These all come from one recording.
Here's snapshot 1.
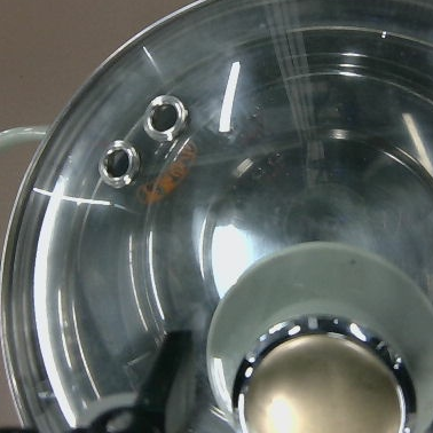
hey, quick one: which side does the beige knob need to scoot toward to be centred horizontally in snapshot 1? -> Left.
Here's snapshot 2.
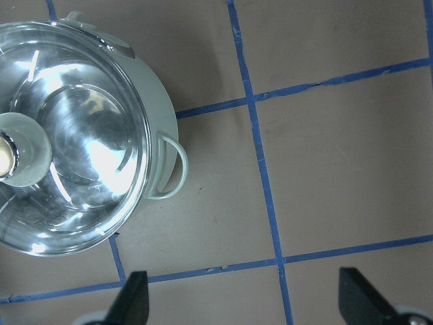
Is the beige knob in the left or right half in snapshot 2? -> Left.
